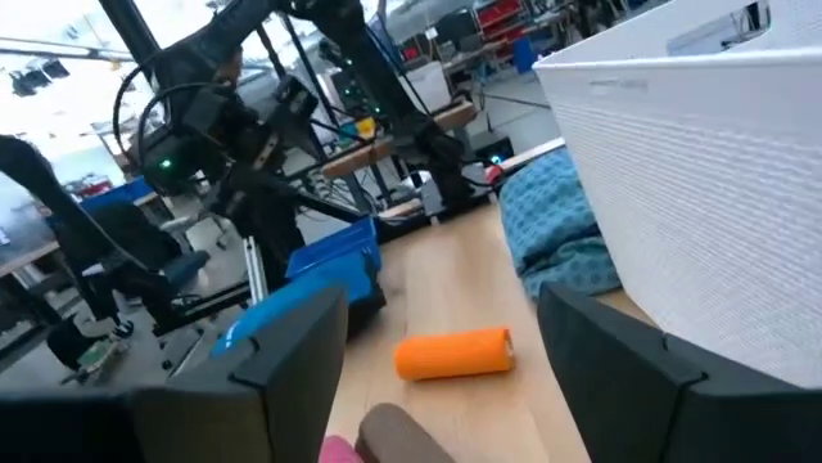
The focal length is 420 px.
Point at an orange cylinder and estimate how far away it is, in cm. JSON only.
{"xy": [472, 353], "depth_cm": 35.4}
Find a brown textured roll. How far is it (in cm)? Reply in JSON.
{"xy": [394, 441], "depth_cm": 28.9}
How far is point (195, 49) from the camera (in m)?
0.485
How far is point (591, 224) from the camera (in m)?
0.396
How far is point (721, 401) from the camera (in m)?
0.053
